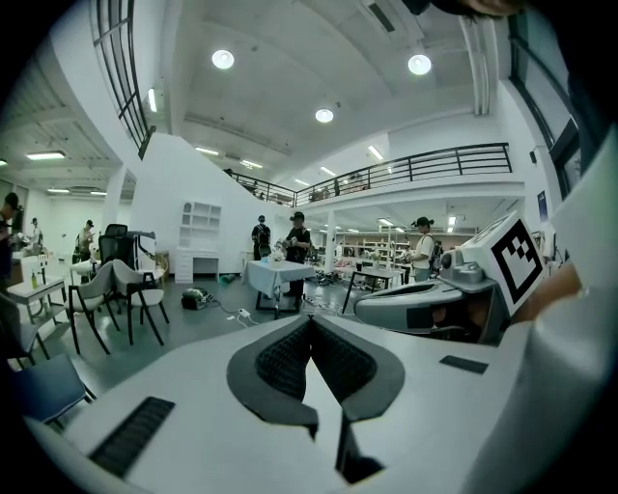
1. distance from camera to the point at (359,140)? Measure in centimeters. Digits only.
484
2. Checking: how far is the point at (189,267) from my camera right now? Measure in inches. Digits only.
115
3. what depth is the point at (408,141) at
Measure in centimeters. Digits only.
359
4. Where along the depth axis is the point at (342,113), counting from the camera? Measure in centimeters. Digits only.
445
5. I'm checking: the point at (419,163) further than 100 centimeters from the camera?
Yep.
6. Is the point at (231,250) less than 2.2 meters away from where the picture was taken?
Nope.
